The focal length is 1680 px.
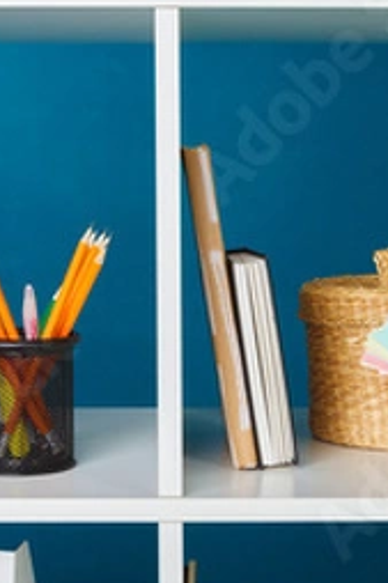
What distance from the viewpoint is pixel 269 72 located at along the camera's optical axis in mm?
1851

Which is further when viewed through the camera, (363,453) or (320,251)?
(320,251)

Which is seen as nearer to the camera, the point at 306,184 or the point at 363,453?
the point at 363,453

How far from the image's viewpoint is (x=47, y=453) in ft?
4.80

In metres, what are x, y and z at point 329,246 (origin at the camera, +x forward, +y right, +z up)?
(1.87, 0.15, 0.05)

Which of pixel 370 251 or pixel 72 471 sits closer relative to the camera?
pixel 72 471

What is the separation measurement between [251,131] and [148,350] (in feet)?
0.88

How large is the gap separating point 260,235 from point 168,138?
0.54 m

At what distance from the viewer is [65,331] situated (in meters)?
1.49

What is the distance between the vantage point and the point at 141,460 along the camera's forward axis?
152 cm

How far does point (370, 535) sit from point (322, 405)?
35cm

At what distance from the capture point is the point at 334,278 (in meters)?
1.70

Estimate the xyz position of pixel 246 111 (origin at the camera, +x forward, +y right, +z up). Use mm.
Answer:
(1851, 58, 198)

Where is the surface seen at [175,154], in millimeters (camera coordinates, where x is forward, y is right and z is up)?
(1338, -15, 109)

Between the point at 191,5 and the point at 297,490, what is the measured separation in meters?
0.40

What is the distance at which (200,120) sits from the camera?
1856mm

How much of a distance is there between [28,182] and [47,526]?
0.39m

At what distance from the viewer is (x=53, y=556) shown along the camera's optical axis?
75.2 inches

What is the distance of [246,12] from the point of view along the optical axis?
1385 mm

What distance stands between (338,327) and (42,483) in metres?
0.32

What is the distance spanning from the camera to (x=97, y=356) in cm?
188
